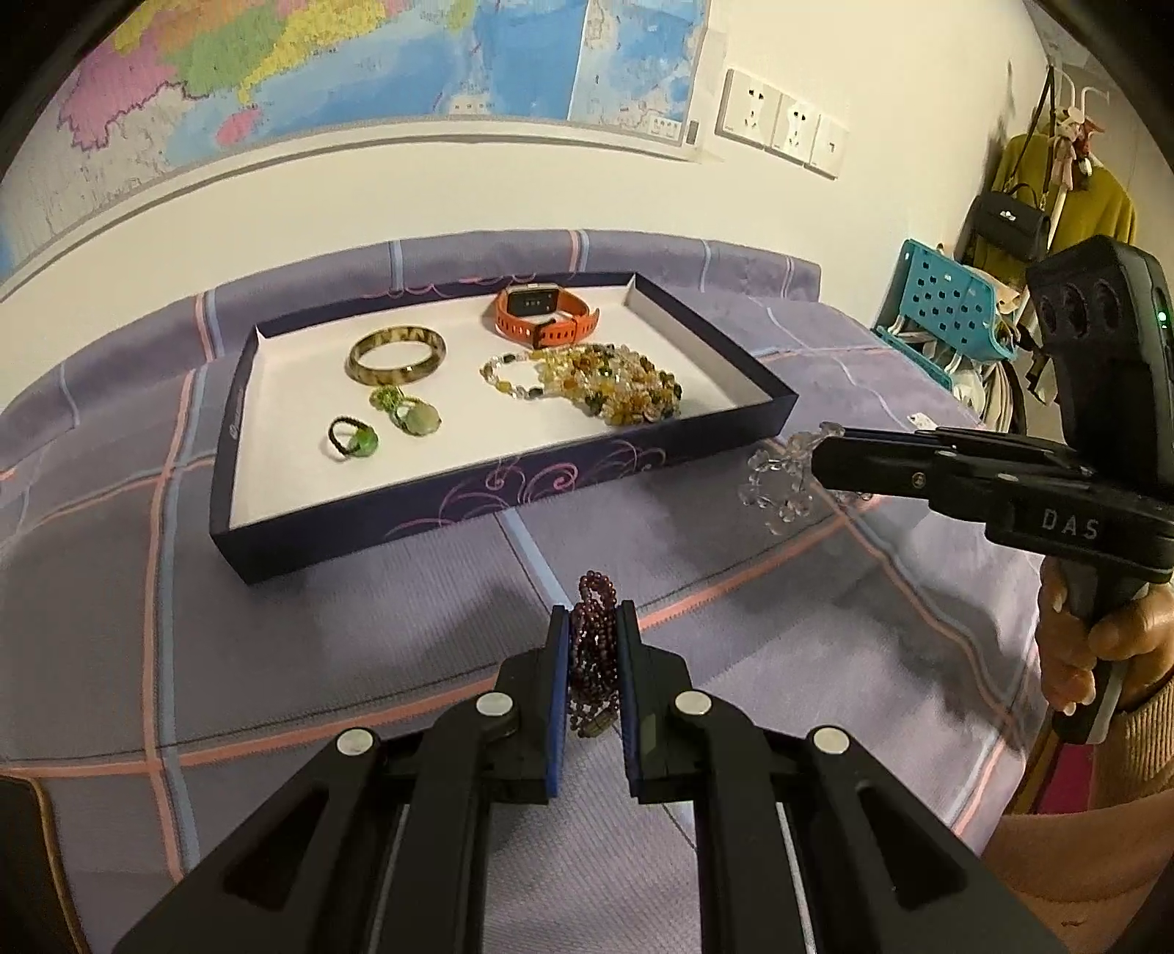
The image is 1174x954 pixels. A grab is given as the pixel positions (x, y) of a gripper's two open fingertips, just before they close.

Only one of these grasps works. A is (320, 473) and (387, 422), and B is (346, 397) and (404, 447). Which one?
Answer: A

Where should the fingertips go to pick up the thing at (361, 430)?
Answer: [[337, 429], [375, 464]]

